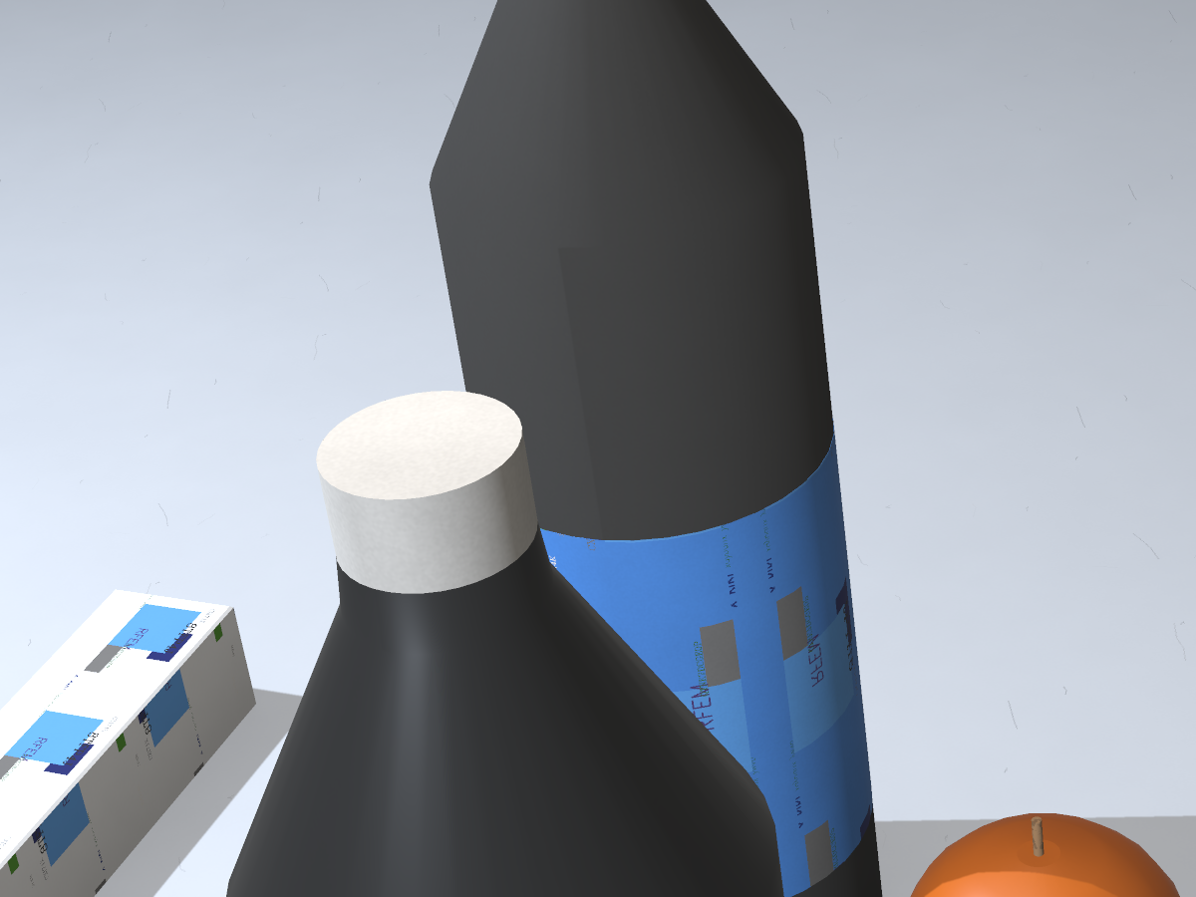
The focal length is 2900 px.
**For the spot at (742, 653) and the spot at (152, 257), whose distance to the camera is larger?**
the spot at (152, 257)

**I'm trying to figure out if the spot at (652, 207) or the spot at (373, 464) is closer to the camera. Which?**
the spot at (373, 464)

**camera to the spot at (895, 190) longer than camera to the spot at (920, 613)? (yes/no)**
yes

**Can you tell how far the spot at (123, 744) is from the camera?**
~84.6 cm

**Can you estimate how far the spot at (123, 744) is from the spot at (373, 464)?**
~45.3 cm

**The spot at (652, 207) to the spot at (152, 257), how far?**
~59.7 cm

